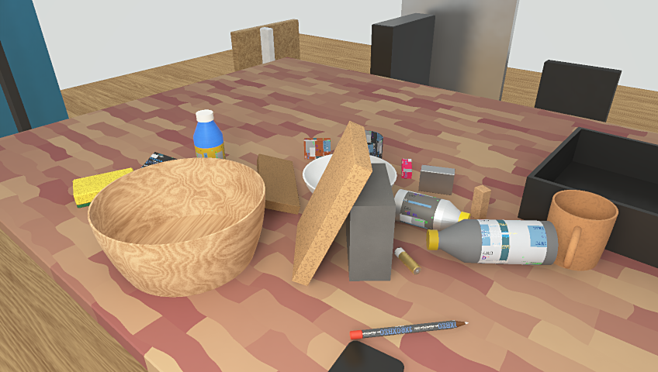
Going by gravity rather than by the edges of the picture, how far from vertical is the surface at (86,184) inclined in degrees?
90 degrees
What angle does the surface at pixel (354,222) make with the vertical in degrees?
0 degrees
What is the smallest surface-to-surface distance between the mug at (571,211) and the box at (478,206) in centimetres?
9.5 centimeters
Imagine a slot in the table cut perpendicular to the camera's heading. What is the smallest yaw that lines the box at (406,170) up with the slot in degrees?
82 degrees
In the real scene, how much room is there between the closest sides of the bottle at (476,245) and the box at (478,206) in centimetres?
6.8 centimeters
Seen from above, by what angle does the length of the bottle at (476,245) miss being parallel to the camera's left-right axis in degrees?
3 degrees
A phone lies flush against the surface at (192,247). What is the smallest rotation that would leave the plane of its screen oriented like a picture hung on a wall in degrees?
3 degrees
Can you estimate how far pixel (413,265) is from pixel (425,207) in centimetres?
11.1 centimeters
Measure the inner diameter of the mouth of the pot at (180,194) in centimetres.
23.5 centimeters
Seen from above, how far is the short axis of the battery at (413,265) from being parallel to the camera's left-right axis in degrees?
24 degrees
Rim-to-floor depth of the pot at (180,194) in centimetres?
9.6 centimeters
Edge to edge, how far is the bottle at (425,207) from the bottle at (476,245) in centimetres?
0.9 centimeters
